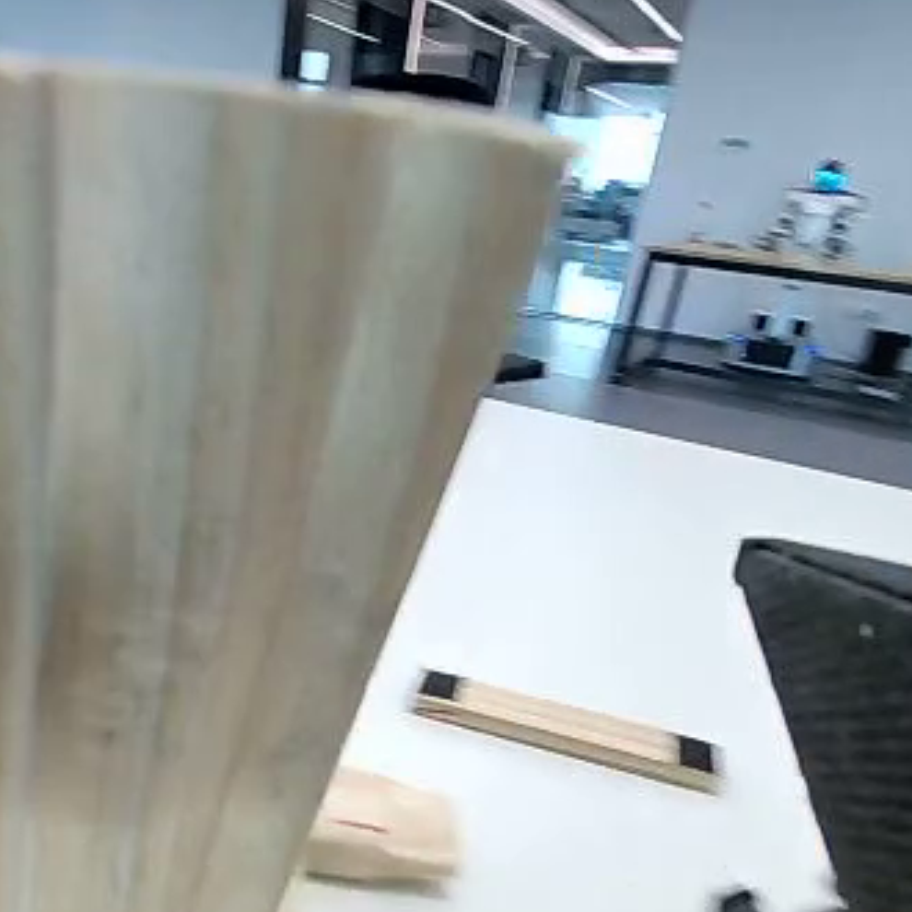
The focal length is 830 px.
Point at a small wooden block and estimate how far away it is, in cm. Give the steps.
Position in the image: (548, 725)
Endpoints: (419, 691), (718, 770)
Apparent size = sqrt((718 - 419)^2 + (770 - 691)^2) = 309 px
Real size: about 13.9 cm
Depth = focal length * real size / apparent size = 830 * 13.9 / 309 = 37.3 cm
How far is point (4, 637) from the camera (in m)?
0.068
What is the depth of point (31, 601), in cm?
6.6
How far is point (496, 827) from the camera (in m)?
0.329
